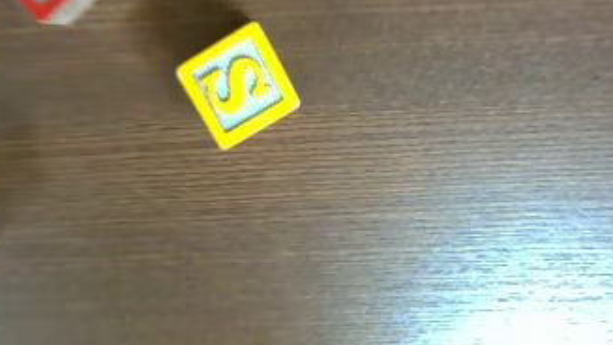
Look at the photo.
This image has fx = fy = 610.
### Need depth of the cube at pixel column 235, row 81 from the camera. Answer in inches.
7.7

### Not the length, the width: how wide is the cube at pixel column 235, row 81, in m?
0.030

